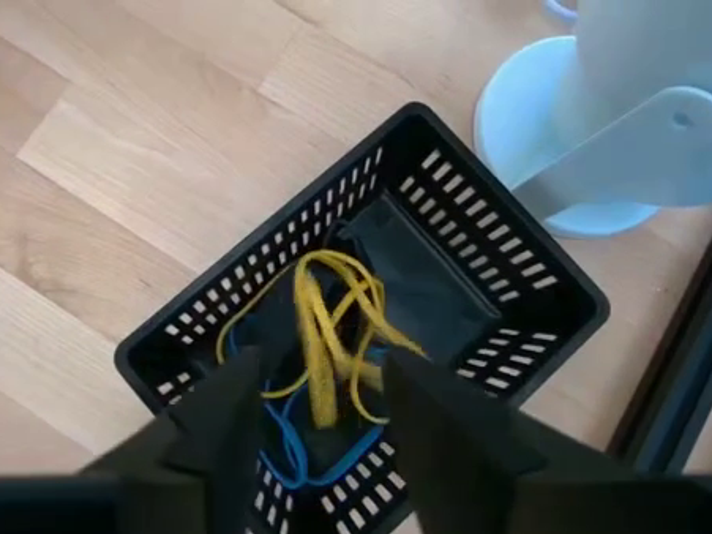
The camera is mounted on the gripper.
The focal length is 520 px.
Up or down, and how much, to bring the fingers in line with the small black basket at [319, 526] in the wrist camera picture?
Down: 0.105 m
From this vantage point, how far off is the small black basket?
0.201 m
